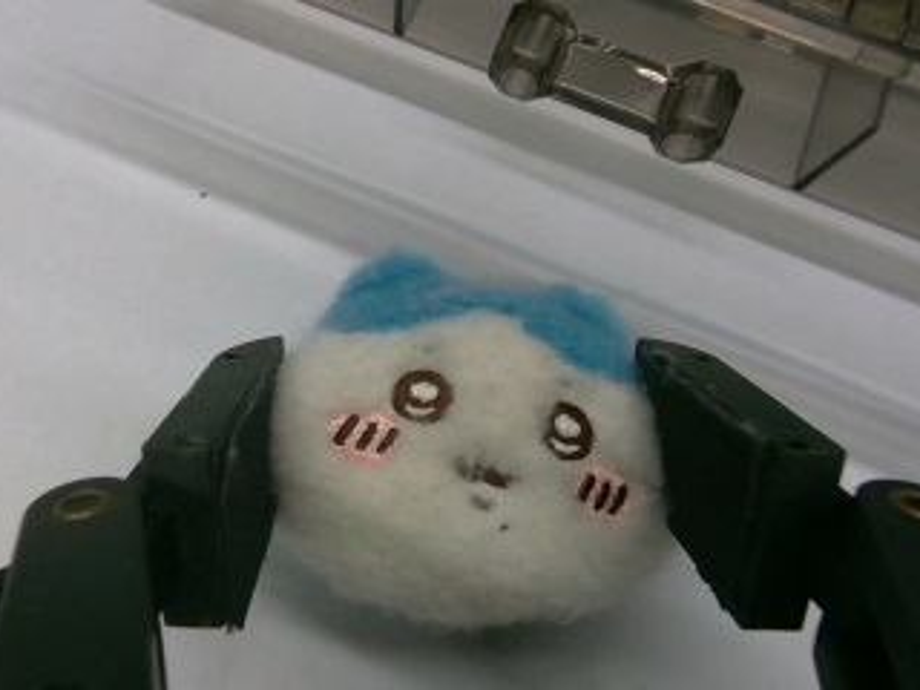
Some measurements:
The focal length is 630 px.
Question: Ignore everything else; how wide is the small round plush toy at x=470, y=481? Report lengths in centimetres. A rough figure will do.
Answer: About 5 centimetres.

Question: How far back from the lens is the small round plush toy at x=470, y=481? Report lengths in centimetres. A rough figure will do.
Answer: About 8 centimetres.

